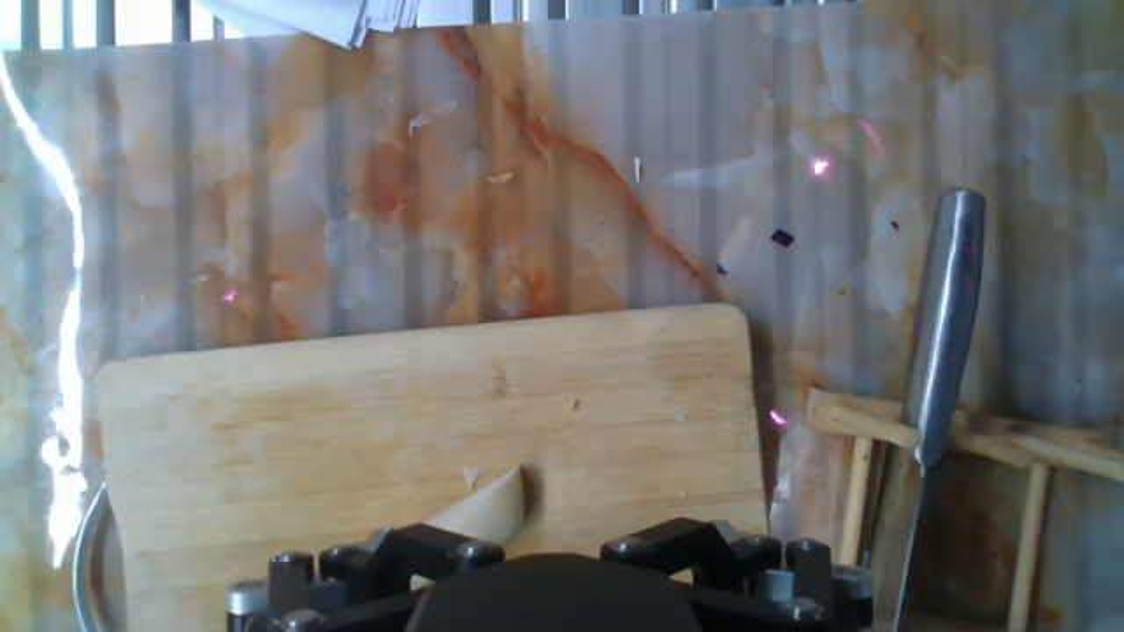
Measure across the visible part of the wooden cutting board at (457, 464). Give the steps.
Physical size: about 33.2 cm
Edge pixels: (111, 500), (758, 434)
Size in pixels = sqrt((758 - 111)^2 + (500 - 434)^2) = 650 px
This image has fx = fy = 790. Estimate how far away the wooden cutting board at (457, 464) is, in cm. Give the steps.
Distance from the camera = focal length * physical size / size in pixels = 790 * 33.2 / 650 = 40.4 cm
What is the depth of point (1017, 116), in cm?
43.1
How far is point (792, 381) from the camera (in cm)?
42.8
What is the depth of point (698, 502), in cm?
40.9
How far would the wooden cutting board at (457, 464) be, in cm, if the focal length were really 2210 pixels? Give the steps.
Distance from the camera = focal length * physical size / size in pixels = 2210 * 33.2 / 650 = 112.9 cm
